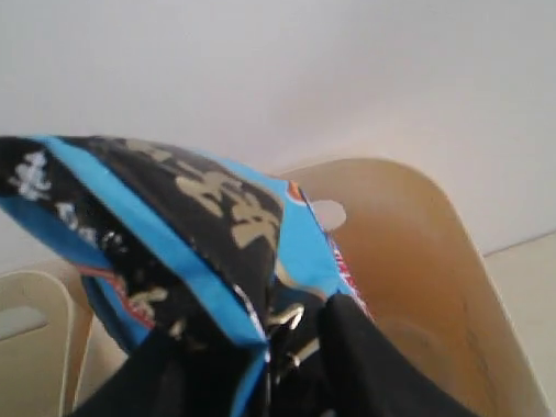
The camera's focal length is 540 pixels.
Question: Farther one, the spot at <353, 82> or the spot at <4, 165>?
Answer: spot at <353, 82>

Question: What's the straight distance from the spot at <353, 82> over to the spot at <440, 215> (centimeters)? A rough figure will do. Just the number.
Answer: 8

Question: Looking at this photo, is the spot at <88, 75> or the spot at <498, 353> farther from where the picture was taken?
Answer: spot at <88, 75>

Question: Tell me the distance between the camera and the spot at <195, 122>. (Unit: centimeters) A rough figure will do. Just the number.
Answer: 27

Question: I need to know: is the spot at <440, 215> nearer the camera than the spot at <545, 117> is? (Y/N)
Answer: Y

Question: Can you measure the spot at <4, 165> to the spot at <88, 75> (centimeters)? A rough figure will do. Just the number.
Answer: 17

